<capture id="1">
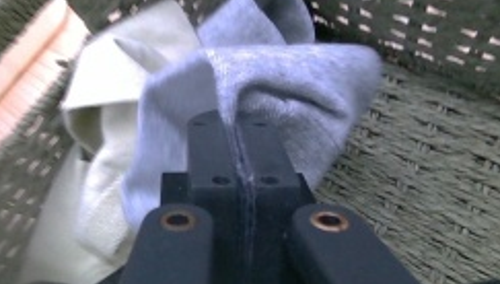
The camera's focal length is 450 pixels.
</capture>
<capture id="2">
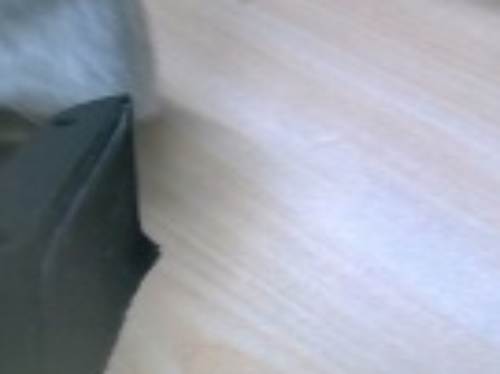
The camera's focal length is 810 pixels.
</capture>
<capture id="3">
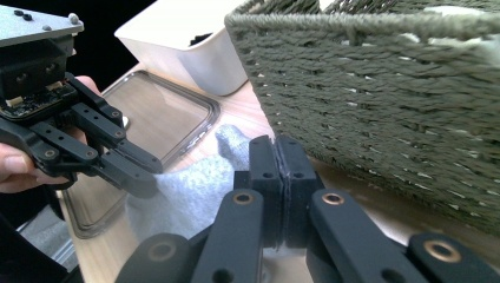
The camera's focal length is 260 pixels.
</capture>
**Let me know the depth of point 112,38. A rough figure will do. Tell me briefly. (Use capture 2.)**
16 cm from the camera.

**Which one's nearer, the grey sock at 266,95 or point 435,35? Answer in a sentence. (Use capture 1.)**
The grey sock at 266,95 is closer.

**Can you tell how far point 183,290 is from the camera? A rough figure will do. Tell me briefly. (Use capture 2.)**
About 18 cm from the camera.

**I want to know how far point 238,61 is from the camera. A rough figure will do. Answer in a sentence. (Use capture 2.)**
It's 21 cm away.

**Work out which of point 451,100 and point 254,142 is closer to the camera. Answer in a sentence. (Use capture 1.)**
It's point 254,142.

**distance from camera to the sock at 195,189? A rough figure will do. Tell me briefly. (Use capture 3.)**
17 cm or so.

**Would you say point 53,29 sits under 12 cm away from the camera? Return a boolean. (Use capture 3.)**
false

